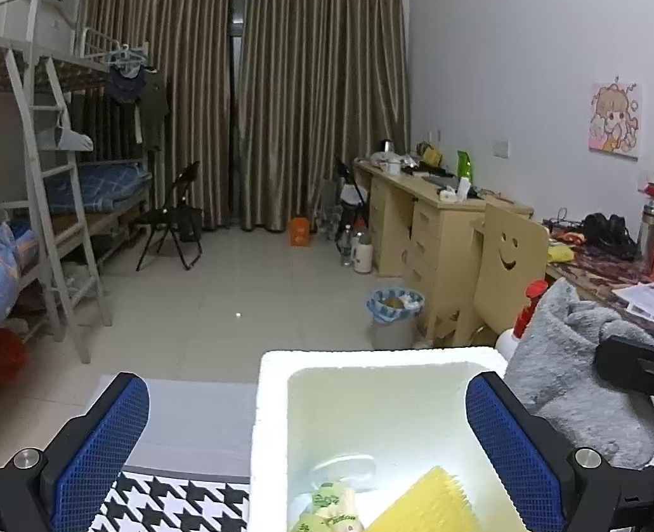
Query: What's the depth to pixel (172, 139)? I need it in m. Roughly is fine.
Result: about 3.3 m
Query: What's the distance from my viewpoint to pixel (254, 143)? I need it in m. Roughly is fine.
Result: about 3.5 m
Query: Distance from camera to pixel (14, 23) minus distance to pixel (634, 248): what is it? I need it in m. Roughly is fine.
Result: about 0.8 m
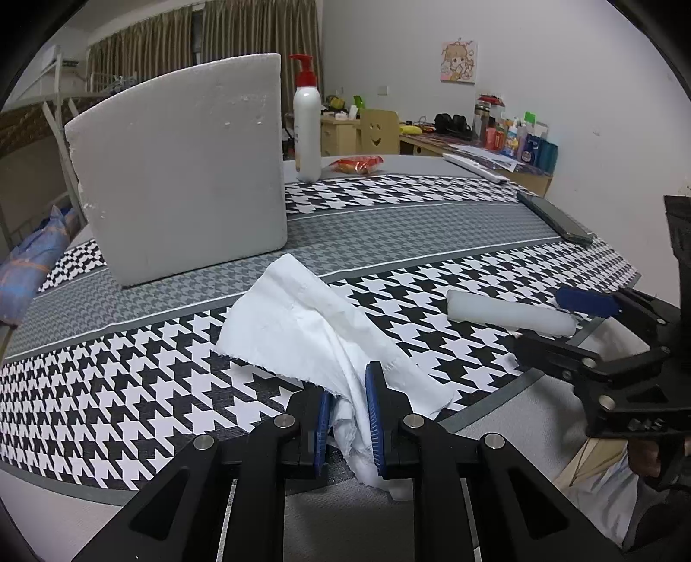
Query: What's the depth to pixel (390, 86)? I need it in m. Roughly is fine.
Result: about 1.6 m
